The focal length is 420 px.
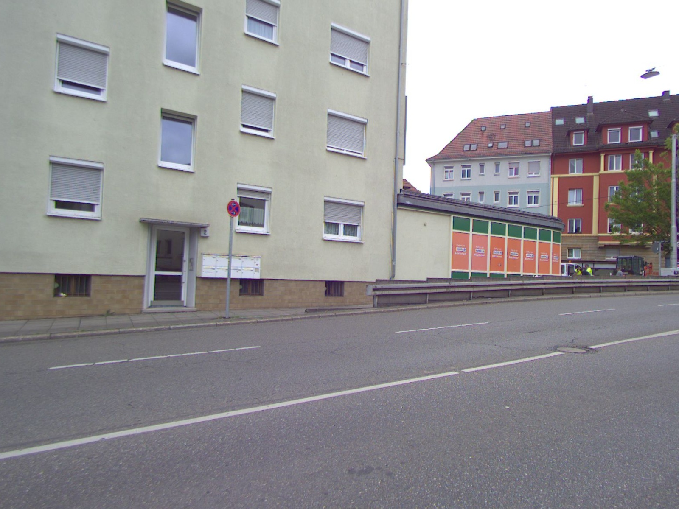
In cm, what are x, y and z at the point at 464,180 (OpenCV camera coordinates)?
(1557, -882, 5132)

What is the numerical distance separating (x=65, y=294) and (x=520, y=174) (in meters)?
48.5

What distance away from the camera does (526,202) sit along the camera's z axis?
48434 mm

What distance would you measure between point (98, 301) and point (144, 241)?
1.82 m

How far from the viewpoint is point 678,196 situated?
26066 mm

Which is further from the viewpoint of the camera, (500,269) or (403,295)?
(500,269)

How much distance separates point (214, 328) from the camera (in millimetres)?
9284

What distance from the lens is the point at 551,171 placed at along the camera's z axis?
47481 millimetres

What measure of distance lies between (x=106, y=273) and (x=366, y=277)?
8044 mm

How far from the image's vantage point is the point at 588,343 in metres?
7.28

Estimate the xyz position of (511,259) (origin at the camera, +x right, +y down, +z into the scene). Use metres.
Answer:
(8.06, 0.21, 19.19)

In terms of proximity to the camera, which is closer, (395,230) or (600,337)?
(600,337)

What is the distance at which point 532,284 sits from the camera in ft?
55.8

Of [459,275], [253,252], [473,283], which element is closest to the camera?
[253,252]

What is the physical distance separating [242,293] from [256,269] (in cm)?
82

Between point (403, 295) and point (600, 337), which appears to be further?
point (403, 295)

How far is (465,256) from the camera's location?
17.6 meters

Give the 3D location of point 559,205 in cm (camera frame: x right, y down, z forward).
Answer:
(2527, -538, 4694)

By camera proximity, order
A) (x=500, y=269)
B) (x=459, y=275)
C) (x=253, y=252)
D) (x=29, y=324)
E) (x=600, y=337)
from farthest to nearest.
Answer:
(x=500, y=269) > (x=459, y=275) > (x=253, y=252) > (x=29, y=324) > (x=600, y=337)

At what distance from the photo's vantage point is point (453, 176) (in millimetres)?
51890

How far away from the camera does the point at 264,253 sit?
13.1 metres

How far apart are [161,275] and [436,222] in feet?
34.1

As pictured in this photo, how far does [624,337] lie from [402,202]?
933 cm
